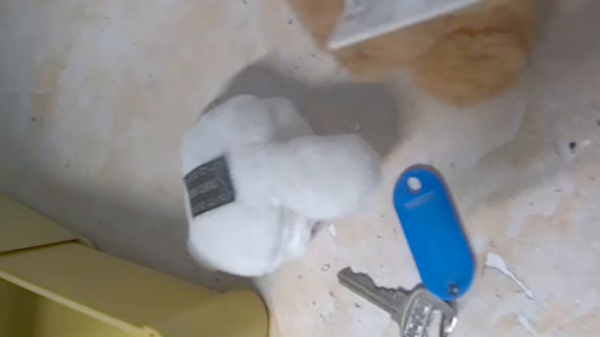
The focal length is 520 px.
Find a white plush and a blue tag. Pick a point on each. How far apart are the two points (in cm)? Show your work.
White plush: at (302, 177), depth ≈ 19.0 cm
Blue tag: at (422, 196), depth ≈ 20.4 cm
Offset across the image ≈ 4.6 cm
Depth offset = 20.4 - 19.0 = 1.4 cm
Distance = √(offset across the image² + depth offset²) = √(4.6² + 1.4²) = 4.8 cm
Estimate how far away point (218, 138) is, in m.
0.21
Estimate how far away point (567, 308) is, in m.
0.18
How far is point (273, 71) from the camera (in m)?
0.24
